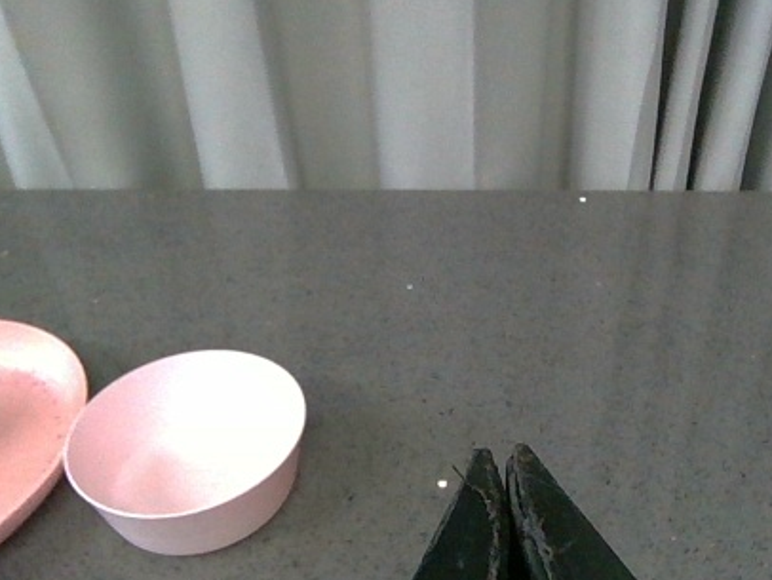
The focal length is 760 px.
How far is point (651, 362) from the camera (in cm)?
49.4
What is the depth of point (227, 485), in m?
0.401
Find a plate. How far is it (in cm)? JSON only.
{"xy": [12, 383], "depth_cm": 47.1}
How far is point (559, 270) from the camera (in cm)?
59.5
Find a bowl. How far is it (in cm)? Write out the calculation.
Location: (181, 451)
Edges: (113, 527), (274, 366)
Span in the image = √((274 - 113)² + (527 - 366)²) = 228 px
Actual span ≈ 11.7 cm
Depth = focal length · actual span / span in the image = 760 · 11.7 / 228 = 39.0 cm
